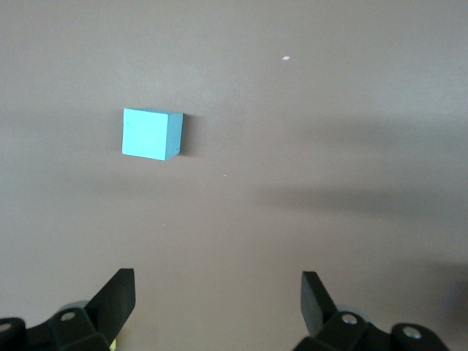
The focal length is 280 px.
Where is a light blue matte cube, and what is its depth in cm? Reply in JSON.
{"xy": [151, 131], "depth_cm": 35.6}
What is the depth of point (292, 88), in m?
0.380
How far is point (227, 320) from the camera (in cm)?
48.2
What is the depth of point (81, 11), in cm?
39.2
